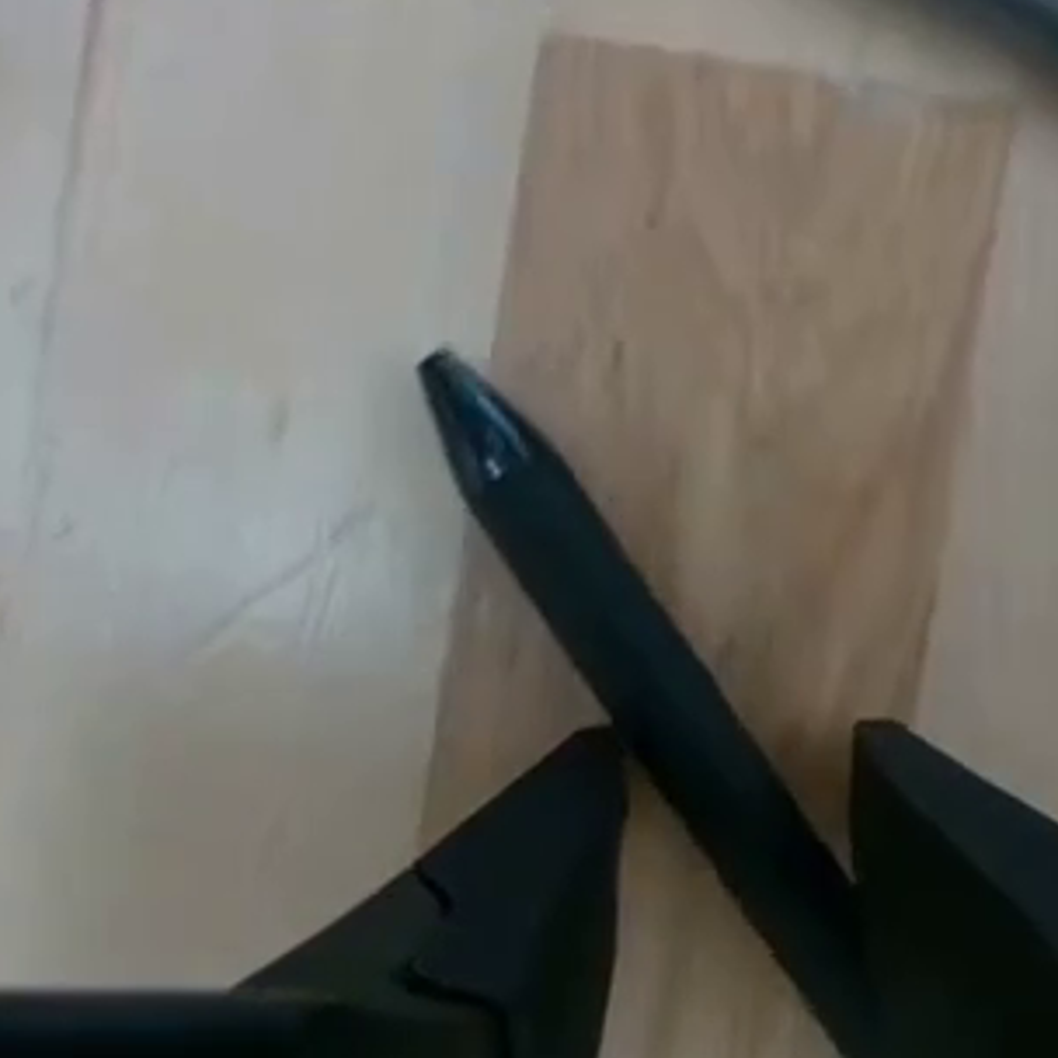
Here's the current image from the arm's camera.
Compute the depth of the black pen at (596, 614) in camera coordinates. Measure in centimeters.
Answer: I'd say 9.0 cm.
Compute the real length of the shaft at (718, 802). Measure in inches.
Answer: My estimate is 2.6 in.
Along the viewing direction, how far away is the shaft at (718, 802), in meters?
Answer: I'd estimate 0.092 m.
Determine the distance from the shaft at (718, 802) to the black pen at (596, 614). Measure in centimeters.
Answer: approx 1.8 cm
